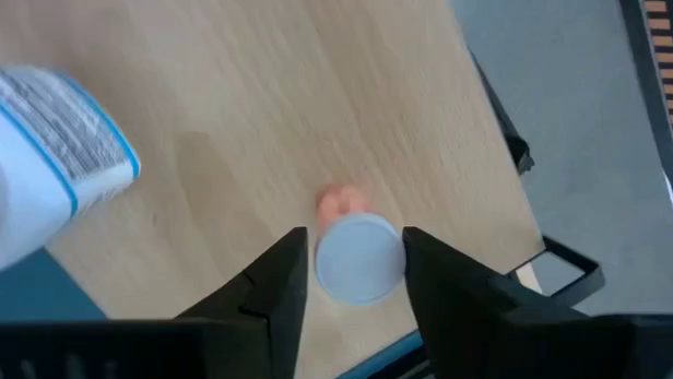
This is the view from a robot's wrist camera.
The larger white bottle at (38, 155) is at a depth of 0.083 m.
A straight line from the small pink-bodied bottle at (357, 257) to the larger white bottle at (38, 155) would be 0.083 m long.
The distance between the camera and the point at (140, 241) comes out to 0.150 m.
